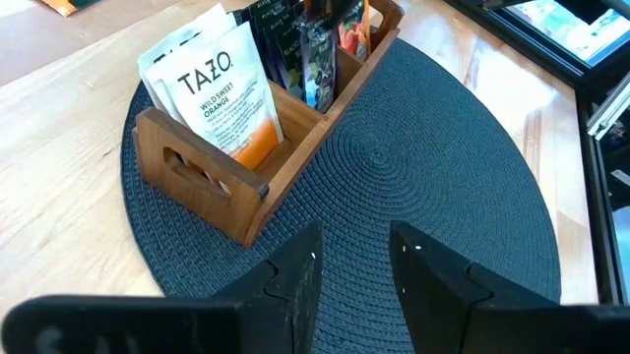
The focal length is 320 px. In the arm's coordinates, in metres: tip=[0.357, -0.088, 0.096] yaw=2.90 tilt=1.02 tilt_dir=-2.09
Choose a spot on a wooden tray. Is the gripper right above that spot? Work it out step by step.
Wooden tray: at (237, 210)
Where the gripper would land: (266, 303)
Error right in the picture: about -0.029 m
Error up in the picture: about 0.037 m
Picture right, in the arm's axes = (cos(yaw), sin(yaw)) = (cos(2.90), sin(2.90)) = (-0.971, 0.239)
Picture up, in the arm's axes = (-sin(yaw), cos(yaw)) = (-0.239, -0.971)
Move = error right * picture right + error up * picture up = -0.029 * (-0.971, 0.239) + 0.037 * (-0.239, -0.971) = (0.019, -0.043) m
New position = tip + move = (0.357, -0.088) + (0.019, -0.043) = (0.376, -0.131) m
Length of the move = sqrt(0.019^2 + (-0.043)^2) = 0.047 m
Lined up (within 0.02 m)? 0.047 >= 0.02, so no
